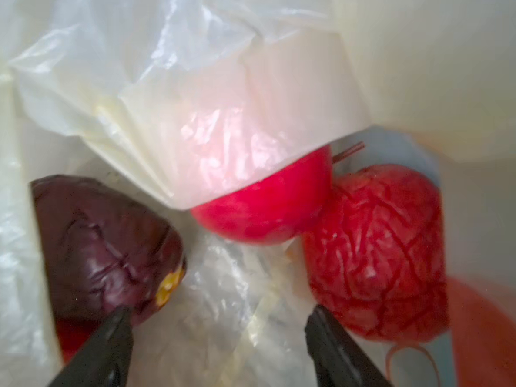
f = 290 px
Sideways move to line up with the wrinkled dark purple fruit near x=102, y=241, please. A rough figure will do.

Left: 5 centimeters

If the end effector should aim straight at the wrinkled red fruit near x=377, y=250, what in-plane move is needed? A rough figure will do.

Right: 6 centimeters and up: 1 centimeter

how much further forward from fingertips to the wrinkled red fruit near x=377, y=250
A rough figure will do.

2 centimeters

Would a 4.3 centimeters advance of the TCP along its approach vector fall short of the wrinkled dark purple fruit near x=102, y=241?

No

